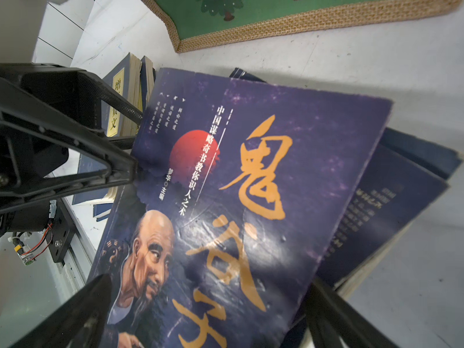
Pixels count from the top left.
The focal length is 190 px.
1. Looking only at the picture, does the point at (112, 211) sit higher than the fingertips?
Yes
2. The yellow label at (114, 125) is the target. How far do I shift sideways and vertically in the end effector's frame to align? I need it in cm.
Left 12.3 cm; up 2.7 cm
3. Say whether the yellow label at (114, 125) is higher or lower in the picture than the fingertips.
Higher
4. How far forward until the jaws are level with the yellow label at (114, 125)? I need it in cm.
19.2 cm
